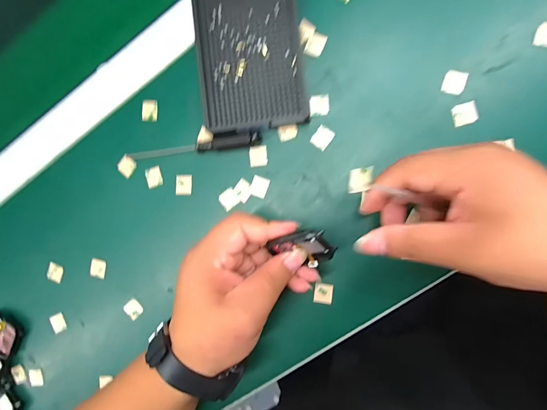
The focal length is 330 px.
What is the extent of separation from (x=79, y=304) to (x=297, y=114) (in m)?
0.288

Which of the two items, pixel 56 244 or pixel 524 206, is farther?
pixel 56 244

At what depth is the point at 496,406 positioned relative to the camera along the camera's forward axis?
1.106 feet

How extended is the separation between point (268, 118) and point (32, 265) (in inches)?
11.30

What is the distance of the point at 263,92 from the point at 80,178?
200mm

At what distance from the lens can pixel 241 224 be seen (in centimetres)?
23.2

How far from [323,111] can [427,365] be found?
0.956ft

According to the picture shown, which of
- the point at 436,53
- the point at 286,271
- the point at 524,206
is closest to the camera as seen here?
the point at 524,206

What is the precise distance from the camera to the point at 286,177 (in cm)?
30.1

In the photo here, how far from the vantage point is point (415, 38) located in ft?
0.947

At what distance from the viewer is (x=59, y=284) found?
33.0 cm

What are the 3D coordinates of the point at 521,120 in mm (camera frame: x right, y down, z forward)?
(197, -67, 276)

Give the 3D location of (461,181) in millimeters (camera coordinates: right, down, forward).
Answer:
(107, -14, 196)

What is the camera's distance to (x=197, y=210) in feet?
1.022

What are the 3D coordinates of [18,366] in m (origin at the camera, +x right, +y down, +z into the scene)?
(-0.267, 0.169, 0.334)

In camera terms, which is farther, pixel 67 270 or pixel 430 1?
pixel 67 270

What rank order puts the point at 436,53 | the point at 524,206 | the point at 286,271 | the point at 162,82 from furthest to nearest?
1. the point at 162,82
2. the point at 436,53
3. the point at 286,271
4. the point at 524,206

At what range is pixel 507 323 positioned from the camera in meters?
0.363

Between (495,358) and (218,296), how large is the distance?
0.316 m

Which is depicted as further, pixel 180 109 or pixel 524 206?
pixel 180 109

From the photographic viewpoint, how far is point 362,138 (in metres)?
0.294

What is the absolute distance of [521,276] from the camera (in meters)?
0.194

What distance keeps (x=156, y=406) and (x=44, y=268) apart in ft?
0.625
